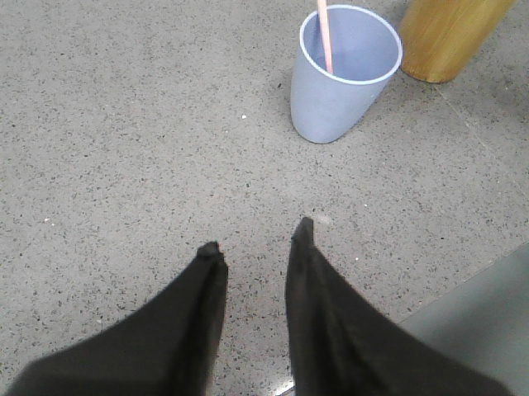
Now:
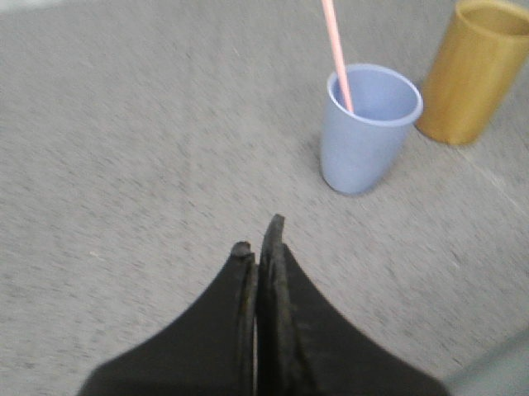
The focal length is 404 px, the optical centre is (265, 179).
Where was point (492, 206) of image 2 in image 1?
[463, 151]
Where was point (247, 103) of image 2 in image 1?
[209, 34]
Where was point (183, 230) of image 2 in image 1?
[143, 189]
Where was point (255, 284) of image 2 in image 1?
on the gripper
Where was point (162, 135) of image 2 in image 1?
[114, 77]
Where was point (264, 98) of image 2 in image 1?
[228, 28]
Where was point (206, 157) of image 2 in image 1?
[164, 103]
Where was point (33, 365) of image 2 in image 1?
out of view
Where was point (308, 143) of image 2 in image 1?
[278, 84]
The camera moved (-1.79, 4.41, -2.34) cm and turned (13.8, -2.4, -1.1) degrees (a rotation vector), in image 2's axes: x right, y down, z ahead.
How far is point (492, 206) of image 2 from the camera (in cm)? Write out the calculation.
Same point in image 1: (463, 151)
Lens distortion: small
With the camera's turn undone = (463, 151) rotated by (-13.8, 2.4, 1.1) degrees = (487, 254)
Disparity in y = 254 − 206 = 48 px
Pixels from centre = 254 − 179 = 75 px
Depth = (focal length × move down − pixels from centre × move ahead) / disparity = (404 × 4.41 − 75 × (-2.34)) / 48 = (1781.64 − (-175.5)) / 48 = 1957.14 / 48 = 40.8 cm
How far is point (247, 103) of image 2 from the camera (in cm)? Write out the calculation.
Same point in image 1: (209, 34)
Lens distortion: small
With the camera's turn undone = (209, 34) rotated by (-13.8, 2.4, 1.1) degrees = (230, 137)
Disparity in y = 137 − 103 = 34 px
Pixels from centre = 137 − 179 = -42 px
Depth = (focal length × move down − pixels from centre × move ahead) / disparity = (404 × 4.41 − (-42) × (-2.34)) / 34 = (1781.64 − 98.28) / 34 = 1683.36 / 34 = 49.5 cm
